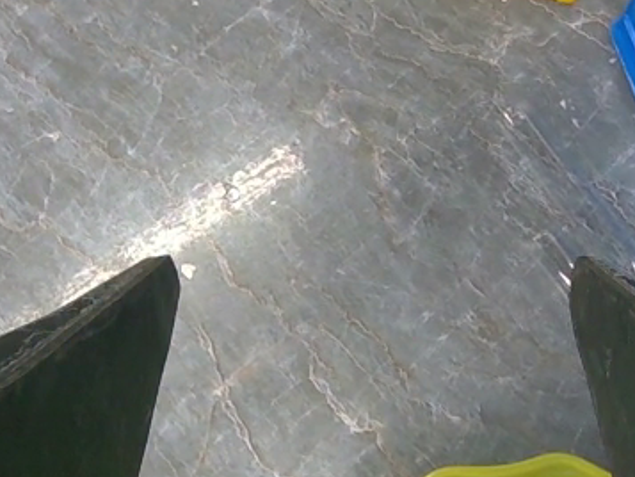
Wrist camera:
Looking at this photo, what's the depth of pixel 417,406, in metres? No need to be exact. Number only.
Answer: 0.31
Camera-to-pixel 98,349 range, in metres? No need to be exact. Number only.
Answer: 0.11
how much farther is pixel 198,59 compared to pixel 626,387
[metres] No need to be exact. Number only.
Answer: 0.23
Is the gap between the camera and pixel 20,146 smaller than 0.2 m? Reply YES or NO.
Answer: NO
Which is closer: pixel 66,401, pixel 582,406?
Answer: pixel 66,401
